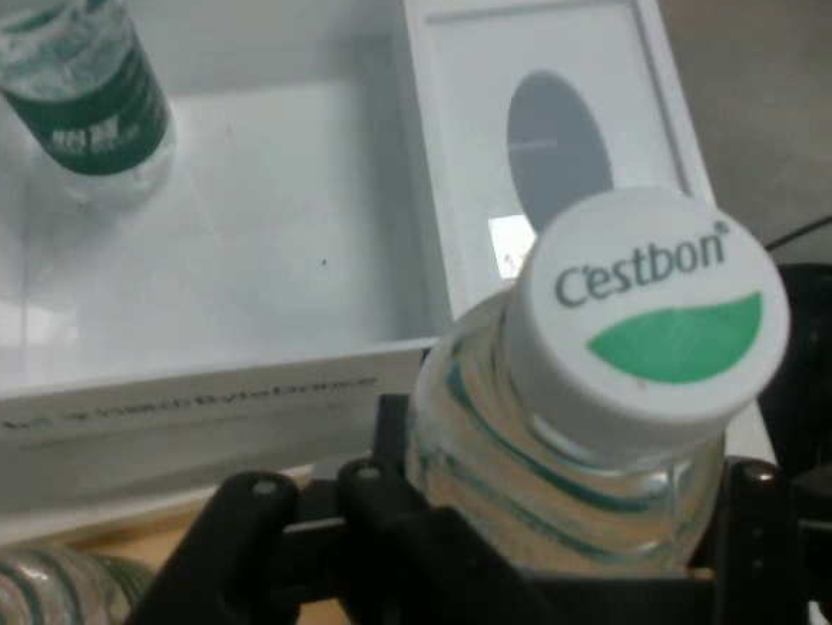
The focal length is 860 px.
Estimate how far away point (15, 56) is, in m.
0.310
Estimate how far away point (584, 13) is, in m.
0.371
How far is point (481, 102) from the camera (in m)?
0.357
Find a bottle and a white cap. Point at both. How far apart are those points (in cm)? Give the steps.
Bottle: pixel (37, 9), depth ≈ 29.9 cm
White cap: pixel (649, 317), depth ≈ 10.8 cm
Gap in the image plane ≈ 17.8 cm
Depth gap = 29.9 - 10.8 = 19.1 cm
Total distance = sqrt(gap in the image plane^2 + depth gap^2) = sqrt(17.8^2 + 19.1^2) = 26.1 cm
